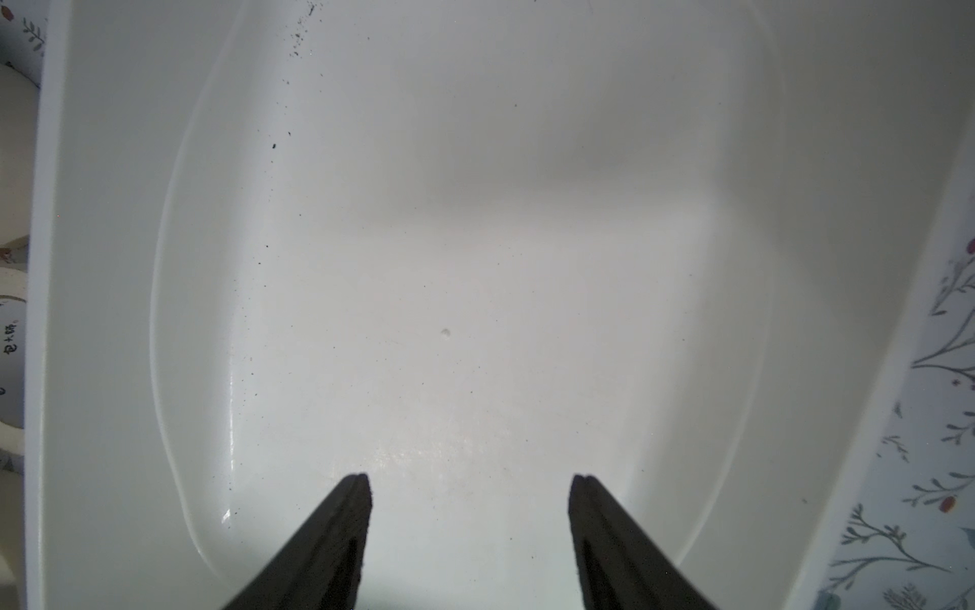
depth of the white storage box at column 474, row 239
(in millimetres) Leave out the unit.
=> 214
Up-down offset from the TCP line to the white storage box at column 474, row 239, per the wrist camera, in millimetres? Leave out the unit. Use signs: + is up.
=> 24
